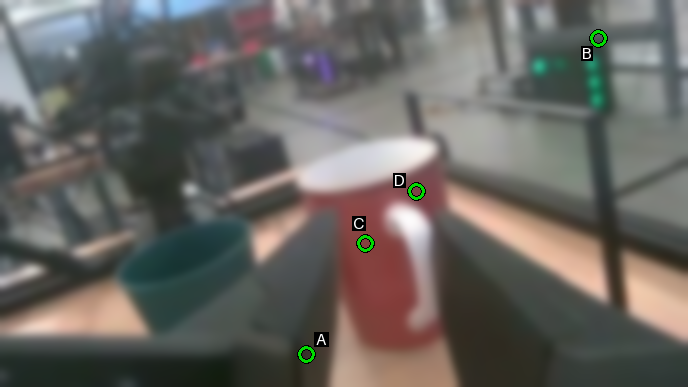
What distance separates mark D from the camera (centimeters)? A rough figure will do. ~30 cm
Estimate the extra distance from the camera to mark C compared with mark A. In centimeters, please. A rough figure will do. ~24 cm
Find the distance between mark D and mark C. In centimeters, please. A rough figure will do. ~4 cm
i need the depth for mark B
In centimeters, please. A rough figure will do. ~332 cm
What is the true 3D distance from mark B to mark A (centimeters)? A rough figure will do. ~380 cm
